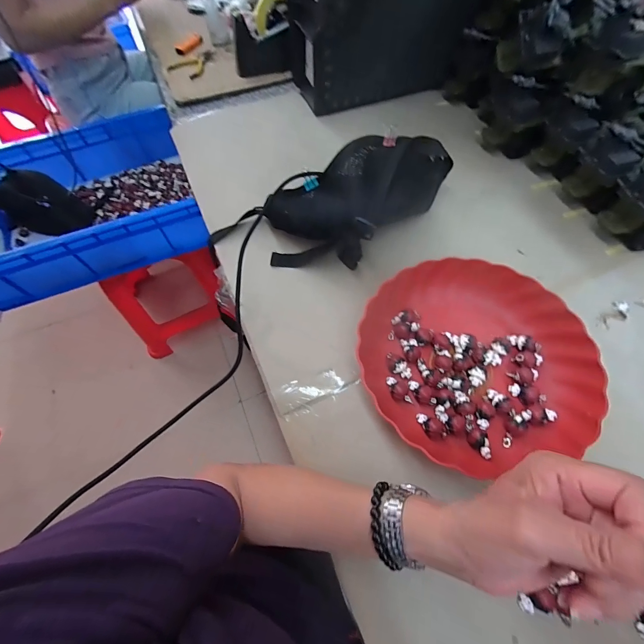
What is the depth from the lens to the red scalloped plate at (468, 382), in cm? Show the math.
Edge pixels: (359, 367), (604, 367)
Actual size across the line of sight ≈ 27.8 cm
Apparent size = 604 - 359 = 245 px
Focal length ≈ 330 px
Distance = focal length × actual size / apparent size = 330 × 27.8 / 245 = 37.4 cm
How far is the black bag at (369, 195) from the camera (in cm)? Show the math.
Edge pixels: (270, 263), (445, 149)
Actual size across the line of sight ≈ 29.4 cm
Apparent size = √((445 - 270)² + (263 - 149)²) = 209 px
Distance = focal length × actual size / apparent size = 330 × 29.4 / 209 = 46.4 cm
